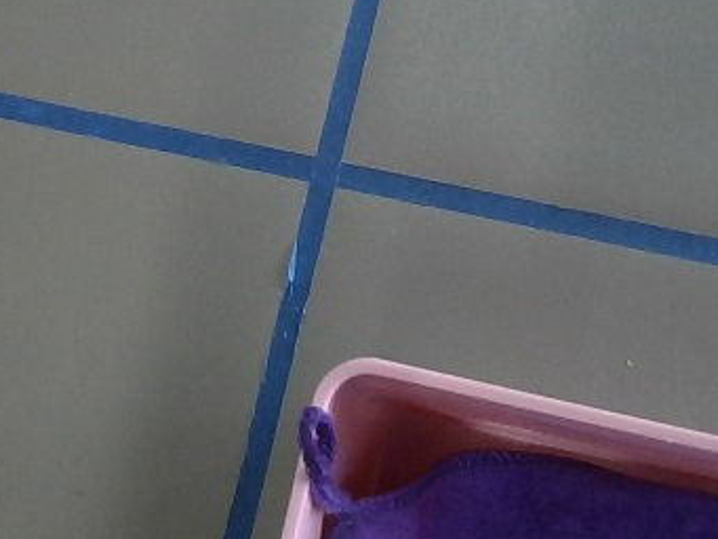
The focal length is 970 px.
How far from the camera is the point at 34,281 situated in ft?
1.28

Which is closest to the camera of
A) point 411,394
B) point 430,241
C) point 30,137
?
point 411,394

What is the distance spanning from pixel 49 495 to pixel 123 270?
91mm

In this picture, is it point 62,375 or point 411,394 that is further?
point 62,375

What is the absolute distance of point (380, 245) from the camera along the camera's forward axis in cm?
37.5

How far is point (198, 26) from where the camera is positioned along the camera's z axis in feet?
1.31

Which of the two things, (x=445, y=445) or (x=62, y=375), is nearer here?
(x=445, y=445)

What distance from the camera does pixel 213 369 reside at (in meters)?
0.38

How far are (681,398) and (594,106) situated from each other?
11.6 centimetres

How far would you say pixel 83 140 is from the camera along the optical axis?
397 millimetres

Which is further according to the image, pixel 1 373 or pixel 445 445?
pixel 1 373

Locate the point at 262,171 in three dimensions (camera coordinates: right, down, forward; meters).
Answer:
(-0.038, -0.038, 0.386)

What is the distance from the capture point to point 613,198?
367 mm

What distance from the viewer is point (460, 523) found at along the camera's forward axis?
1.128 ft

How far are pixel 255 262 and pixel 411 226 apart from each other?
0.203 feet

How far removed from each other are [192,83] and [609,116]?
0.16 m

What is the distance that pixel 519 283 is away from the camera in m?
0.37

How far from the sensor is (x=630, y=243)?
364mm

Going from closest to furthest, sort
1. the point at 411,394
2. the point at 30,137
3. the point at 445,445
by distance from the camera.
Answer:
1. the point at 411,394
2. the point at 445,445
3. the point at 30,137

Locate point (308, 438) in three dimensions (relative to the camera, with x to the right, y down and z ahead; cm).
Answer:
(-1.3, 4.3, 24.7)

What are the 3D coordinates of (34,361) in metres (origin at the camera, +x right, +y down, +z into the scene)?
(-0.126, 0.036, 0.385)

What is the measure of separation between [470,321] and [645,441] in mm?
112

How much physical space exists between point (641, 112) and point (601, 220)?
45 millimetres
